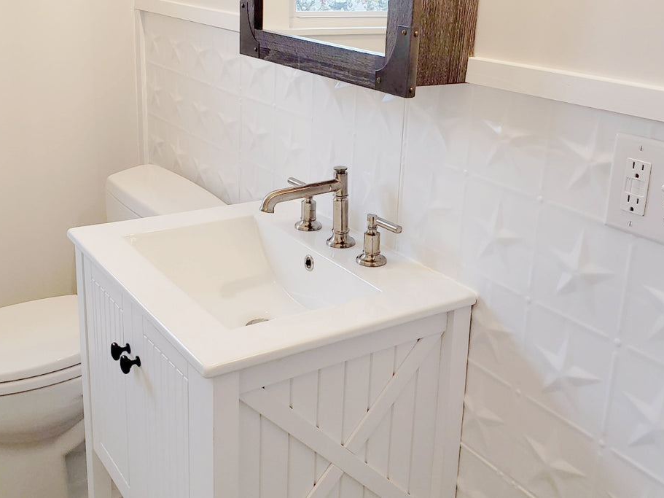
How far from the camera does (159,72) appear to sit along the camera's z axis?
216 centimetres

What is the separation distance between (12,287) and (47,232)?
181 millimetres

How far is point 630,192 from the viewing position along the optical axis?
0.98 meters

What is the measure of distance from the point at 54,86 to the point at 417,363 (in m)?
1.41

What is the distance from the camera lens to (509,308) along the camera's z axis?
1.20 meters

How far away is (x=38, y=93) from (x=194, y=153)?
471mm

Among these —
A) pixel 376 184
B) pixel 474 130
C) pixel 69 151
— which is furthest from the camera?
pixel 69 151

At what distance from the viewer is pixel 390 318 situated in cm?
117

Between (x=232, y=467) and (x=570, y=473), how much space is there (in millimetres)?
489

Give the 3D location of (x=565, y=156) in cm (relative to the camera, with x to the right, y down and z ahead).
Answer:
(32, -12, 106)

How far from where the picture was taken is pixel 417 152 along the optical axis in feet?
4.34

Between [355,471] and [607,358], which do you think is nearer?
[607,358]

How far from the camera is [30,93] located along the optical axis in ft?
6.99

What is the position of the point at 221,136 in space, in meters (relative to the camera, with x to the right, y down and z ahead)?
(-0.27, -0.27, 1.92)

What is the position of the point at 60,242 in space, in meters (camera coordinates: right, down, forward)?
(-0.78, -0.02, 2.28)

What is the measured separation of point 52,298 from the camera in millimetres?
2088

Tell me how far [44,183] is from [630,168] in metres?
1.71

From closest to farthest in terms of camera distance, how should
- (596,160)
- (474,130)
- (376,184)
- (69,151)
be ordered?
1. (596,160)
2. (474,130)
3. (376,184)
4. (69,151)

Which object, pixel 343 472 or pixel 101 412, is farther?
pixel 101 412

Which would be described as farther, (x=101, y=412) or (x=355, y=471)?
(x=101, y=412)

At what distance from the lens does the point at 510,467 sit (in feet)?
4.11

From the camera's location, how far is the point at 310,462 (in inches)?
47.1

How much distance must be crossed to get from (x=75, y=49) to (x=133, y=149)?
321 millimetres
